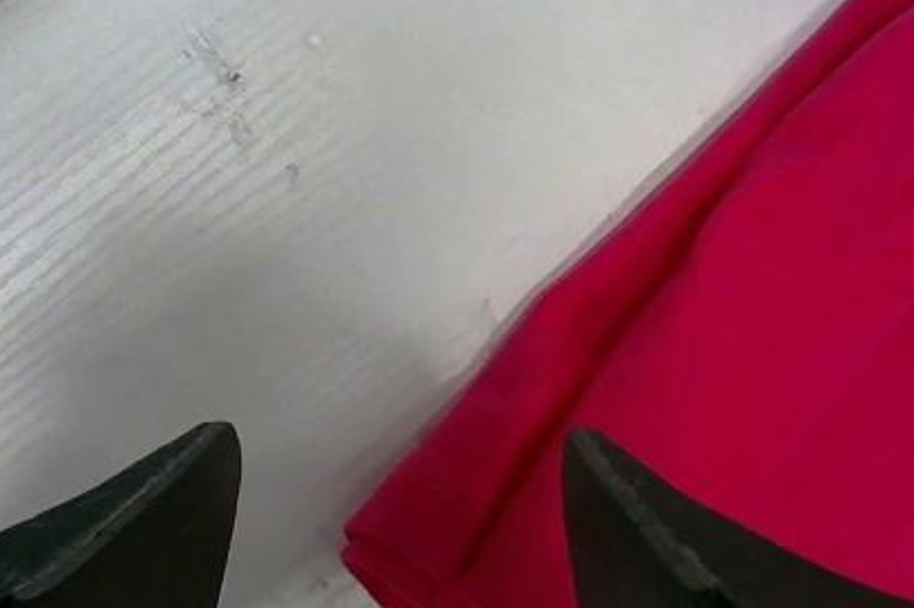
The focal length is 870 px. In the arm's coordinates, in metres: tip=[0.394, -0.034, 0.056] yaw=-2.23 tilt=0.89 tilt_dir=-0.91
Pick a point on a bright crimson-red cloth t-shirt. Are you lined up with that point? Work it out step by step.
Bright crimson-red cloth t-shirt: pixel (866, 332)
Where the gripper would land if lowered vertically: (358, 424)
Error right in the picture ≈ 0.123 m
Error up in the picture ≈ 0.019 m
Picture right, in the arm's axes = (cos(yaw), sin(yaw)) = (cos(-2.23), sin(-2.23)) = (-0.612, -0.790)
Picture up, in the arm's axes = (-sin(yaw), cos(yaw)) = (0.790, -0.612)
Move = error right × picture right + error up × picture up = 0.123 × (-0.612, -0.790) + 0.019 × (0.790, -0.612) = (-0.060, -0.109) m
New position = tip + move = (0.394, -0.034) + (-0.060, -0.109) = (0.334, -0.143) m
Distance to move = √((-0.060)² + (-0.109)²) = 0.124 m
Lined up (within 0.02 m)? 0.124 ≥ 0.02, so no
